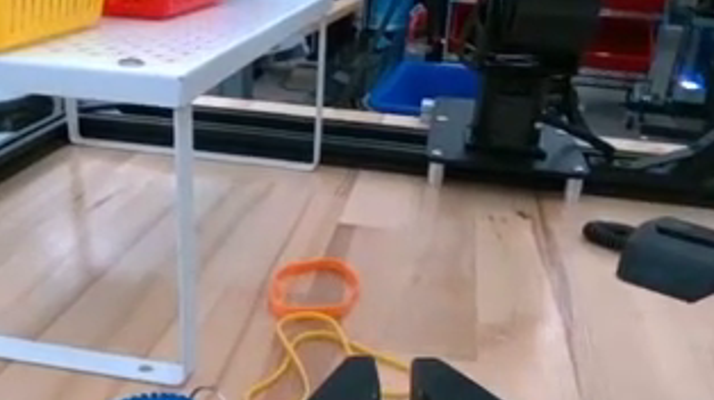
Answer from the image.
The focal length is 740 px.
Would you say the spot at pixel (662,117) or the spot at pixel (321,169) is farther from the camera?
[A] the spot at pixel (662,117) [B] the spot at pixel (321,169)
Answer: [A] the spot at pixel (662,117)
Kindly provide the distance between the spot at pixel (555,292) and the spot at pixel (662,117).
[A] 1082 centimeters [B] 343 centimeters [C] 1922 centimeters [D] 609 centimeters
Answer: [B] 343 centimeters
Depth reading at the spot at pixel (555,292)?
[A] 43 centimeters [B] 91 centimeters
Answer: [A] 43 centimeters
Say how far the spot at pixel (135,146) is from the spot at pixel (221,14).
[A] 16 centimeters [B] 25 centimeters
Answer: [B] 25 centimeters
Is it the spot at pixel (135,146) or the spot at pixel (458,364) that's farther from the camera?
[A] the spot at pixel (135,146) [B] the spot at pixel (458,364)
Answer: [A] the spot at pixel (135,146)
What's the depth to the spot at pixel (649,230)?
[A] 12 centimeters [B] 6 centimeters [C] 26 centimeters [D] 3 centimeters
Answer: [C] 26 centimeters
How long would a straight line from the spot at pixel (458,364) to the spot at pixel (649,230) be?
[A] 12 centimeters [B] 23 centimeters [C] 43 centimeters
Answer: [A] 12 centimeters
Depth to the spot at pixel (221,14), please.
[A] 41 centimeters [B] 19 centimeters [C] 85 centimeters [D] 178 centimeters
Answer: [A] 41 centimeters
